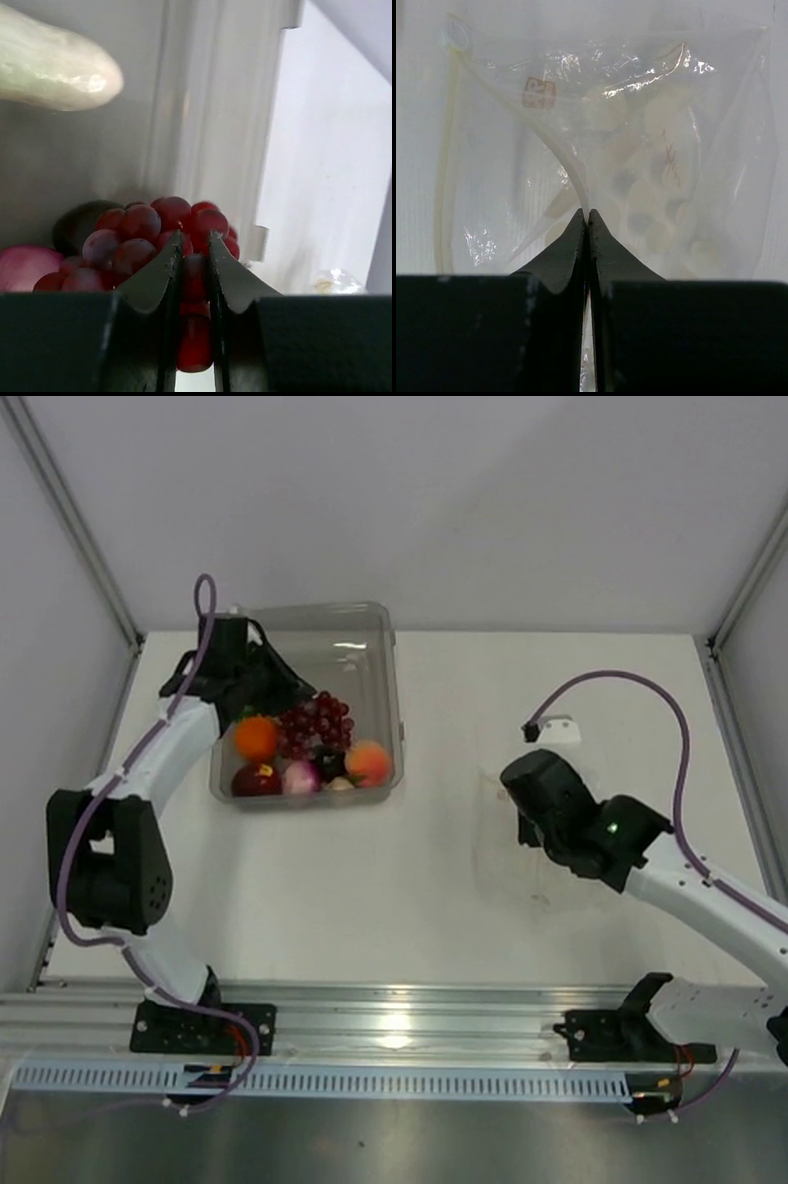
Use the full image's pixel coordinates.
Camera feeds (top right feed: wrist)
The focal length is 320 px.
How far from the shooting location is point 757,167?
14.12 inches

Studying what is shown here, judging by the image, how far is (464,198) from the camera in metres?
0.34

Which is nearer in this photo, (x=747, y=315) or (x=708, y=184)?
(x=747, y=315)

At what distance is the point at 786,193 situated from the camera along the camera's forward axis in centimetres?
36.2

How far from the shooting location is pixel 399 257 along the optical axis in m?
0.32

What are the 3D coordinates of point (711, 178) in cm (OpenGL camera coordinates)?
(13.1, 2.0, -35.1)

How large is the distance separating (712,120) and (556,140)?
0.573 ft

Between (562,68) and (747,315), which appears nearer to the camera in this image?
(747,315)

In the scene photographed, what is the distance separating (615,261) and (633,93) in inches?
10.80

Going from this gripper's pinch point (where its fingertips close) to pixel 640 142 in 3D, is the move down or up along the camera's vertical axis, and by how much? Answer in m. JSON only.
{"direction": "up", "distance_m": 0.073}

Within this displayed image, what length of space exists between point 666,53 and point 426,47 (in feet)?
0.84

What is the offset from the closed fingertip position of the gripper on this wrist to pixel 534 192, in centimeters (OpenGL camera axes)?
(-5.7, 1.9, -19.6)

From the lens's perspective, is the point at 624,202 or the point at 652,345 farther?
the point at 624,202

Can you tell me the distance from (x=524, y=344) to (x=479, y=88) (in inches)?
13.23

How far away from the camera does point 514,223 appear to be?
350 millimetres

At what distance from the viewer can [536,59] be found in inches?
13.15

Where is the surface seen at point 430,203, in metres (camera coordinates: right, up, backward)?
(-0.173, -0.008, -0.325)

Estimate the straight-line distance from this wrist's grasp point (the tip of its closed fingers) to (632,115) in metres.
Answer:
0.22

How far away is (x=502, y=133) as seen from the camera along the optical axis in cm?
34.0

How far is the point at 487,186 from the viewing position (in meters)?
0.34

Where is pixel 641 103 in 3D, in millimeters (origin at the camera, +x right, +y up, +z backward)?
(51, 100, -338)

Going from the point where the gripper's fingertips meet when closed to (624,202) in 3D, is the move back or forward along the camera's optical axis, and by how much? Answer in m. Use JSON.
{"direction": "forward", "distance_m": 0.199}

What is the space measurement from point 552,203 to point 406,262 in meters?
0.17

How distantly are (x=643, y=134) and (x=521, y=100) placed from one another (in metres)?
0.14

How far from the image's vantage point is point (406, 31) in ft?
1.04
